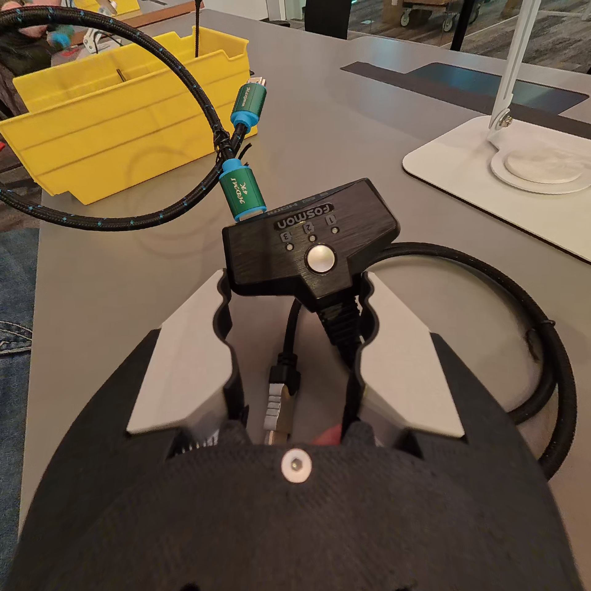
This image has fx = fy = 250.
- Depth to the desk at pixel (128,287), please.
- 24.0 cm.
- how far the desk at pixel (128,287) from the spot at (358,171)
- 28.3 cm.
- Give the range difference of the spot at (552,164) relative to the spot at (528,27).
- 3.2 cm.
- Which has the lower depth value, the spot at (358,171) or the spot at (433,320)?
- The spot at (433,320).
- Need depth of the spot at (18,469) from the camera.
- 18.9 cm.
- Camera-to-spot at (428,532) range?
- 4.1 cm.
